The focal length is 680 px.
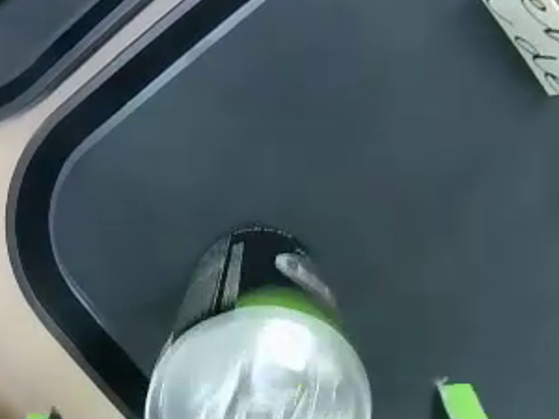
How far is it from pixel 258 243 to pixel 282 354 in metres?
0.072

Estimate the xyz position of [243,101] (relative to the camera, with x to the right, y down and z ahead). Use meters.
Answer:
(-0.014, -0.042, 0.261)

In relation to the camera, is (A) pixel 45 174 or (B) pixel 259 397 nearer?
(B) pixel 259 397

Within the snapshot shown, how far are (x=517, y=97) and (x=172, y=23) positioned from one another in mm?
141

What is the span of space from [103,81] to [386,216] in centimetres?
12.4

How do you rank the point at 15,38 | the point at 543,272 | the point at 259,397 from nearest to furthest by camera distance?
the point at 259,397 < the point at 15,38 < the point at 543,272

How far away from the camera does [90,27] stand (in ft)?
0.830

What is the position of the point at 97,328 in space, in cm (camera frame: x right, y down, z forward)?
(-7.4, 4.9, 26.9)

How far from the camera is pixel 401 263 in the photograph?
0.891 ft

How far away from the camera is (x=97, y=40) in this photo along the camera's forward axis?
0.254 meters

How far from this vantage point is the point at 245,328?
0.493ft

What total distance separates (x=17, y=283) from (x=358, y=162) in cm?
14.4

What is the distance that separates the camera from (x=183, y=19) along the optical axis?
25.5 centimetres

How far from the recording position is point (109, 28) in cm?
25.4

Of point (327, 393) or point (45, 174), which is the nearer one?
point (327, 393)

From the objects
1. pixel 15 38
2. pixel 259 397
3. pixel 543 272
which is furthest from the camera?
pixel 543 272

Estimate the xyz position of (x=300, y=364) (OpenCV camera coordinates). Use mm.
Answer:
(5, 35, 151)

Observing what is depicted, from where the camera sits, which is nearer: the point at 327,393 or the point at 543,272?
the point at 327,393

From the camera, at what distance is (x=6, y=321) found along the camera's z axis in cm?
27.1

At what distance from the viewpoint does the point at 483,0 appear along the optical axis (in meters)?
0.257

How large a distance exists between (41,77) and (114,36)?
34mm

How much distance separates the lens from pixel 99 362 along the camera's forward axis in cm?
26.4

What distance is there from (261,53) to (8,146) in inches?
4.33
